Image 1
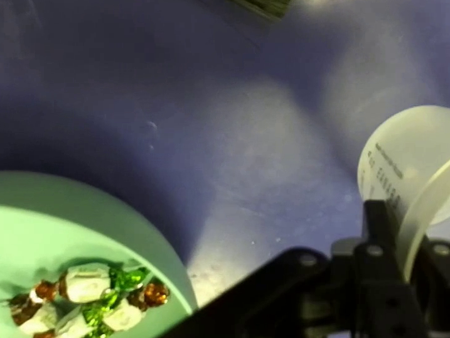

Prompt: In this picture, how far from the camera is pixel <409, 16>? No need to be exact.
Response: 20 centimetres.

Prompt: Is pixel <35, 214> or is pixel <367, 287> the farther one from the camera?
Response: Pixel <35, 214>.

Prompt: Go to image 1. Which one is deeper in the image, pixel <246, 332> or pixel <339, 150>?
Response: Pixel <339, 150>.

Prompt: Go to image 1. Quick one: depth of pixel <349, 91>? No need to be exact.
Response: 22 centimetres.

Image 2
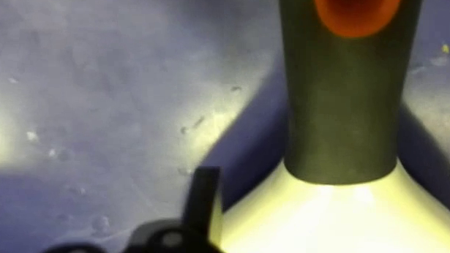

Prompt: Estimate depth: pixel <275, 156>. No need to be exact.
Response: 21 centimetres.

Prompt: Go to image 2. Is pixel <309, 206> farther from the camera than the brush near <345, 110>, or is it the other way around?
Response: Pixel <309, 206>.

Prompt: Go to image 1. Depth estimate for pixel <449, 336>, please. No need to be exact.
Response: 9 centimetres.

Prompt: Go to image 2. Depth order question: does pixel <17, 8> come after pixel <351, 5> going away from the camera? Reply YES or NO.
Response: YES.

